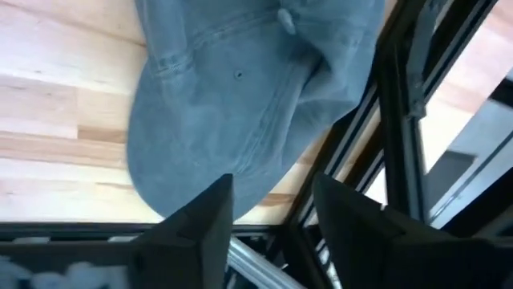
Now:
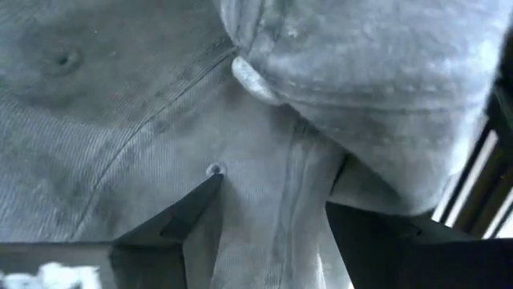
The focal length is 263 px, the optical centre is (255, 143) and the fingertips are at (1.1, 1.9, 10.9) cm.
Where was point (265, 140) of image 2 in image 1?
[273, 58]
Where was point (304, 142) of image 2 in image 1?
[293, 61]
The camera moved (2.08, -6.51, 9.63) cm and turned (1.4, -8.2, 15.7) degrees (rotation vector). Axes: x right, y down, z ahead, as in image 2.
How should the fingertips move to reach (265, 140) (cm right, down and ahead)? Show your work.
Match in image 1: (273, 58)
Lens distortion: small
Without the rotation = (273, 58) rotated by (-1.4, 8.2, -15.7) degrees = (287, 57)
Shift in y = 57 − 140 = -83 px
Pixels from centre = 57 − 143 = -86 px
Depth = (focal length × move down − pixels from centre × move ahead) / shift = (263 × (-6.51) − (-86) × 9.63) / (-83) = (-1712.13 − (-828.18)) / (-83) = -883.95 / (-83) = 10.7 cm
Right of the camera = (x − centre x) × depth / focal length = (265 − 255) × 10.7 / 263 = 0.4 cm
Down from the camera = (y − centre y) × depth / focal length = (140 − 143) × 10.7 / 263 = -0.1 cm
Offset = (right, down, depth) − fingertips = (0.4, -0.1, 10.7) − (1.1, 1.9, 10.9) = (-0.7, -2.0, -0.2) cm
Between the fingers? no
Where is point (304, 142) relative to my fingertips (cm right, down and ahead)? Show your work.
Match in image 1: (293, 61)
Lens distortion: small
Without the rotation = (293, 61) rotated by (-1.4, 8.2, -15.7) degrees = (308, 53)
Shift in y = 53 − 142 = -89 px
Pixels from centre = 53 − 143 = -90 px
Depth = (focal length × move down − pixels from centre × move ahead) / shift = (263 × (-6.51) − (-90) × 9.63) / (-89) = (-1712.13 − (-866.7)) / (-89) = -845.43 / (-89) = 9.5 cm
Right of the camera = (x − centre x) × depth / focal length = (304 − 255) × 9.5 / 263 = 1.8 cm
Down from the camera = (y − centre y) × depth / focal length = (142 − 143) × 9.5 / 263 = 0.0 cm
Offset = (right, down, depth) − fingertips = (1.8, 0.0, 9.5) − (1.1, 1.9, 10.9) = (0.7, -1.9, -1.4) cm
Between the fingers? no
